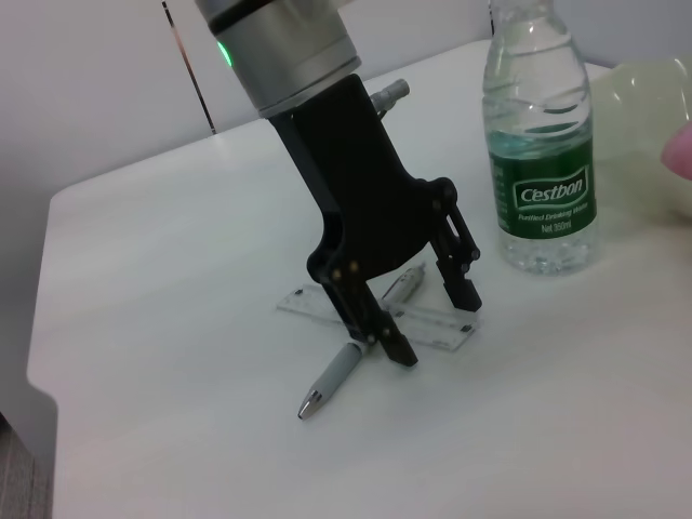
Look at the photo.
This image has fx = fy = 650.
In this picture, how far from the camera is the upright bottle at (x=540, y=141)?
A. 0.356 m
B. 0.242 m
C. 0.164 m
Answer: A.
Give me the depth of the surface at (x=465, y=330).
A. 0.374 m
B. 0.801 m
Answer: A.
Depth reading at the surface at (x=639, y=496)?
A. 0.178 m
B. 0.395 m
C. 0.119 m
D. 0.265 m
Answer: D.
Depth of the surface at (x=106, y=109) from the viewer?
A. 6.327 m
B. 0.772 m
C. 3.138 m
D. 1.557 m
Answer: B.
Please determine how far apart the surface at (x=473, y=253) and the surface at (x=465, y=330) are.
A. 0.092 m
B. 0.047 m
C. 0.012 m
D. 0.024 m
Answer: B.
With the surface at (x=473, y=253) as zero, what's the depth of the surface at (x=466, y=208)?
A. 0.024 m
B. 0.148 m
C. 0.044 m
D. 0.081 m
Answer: B.
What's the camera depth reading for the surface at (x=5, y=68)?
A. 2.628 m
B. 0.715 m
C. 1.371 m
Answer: B.
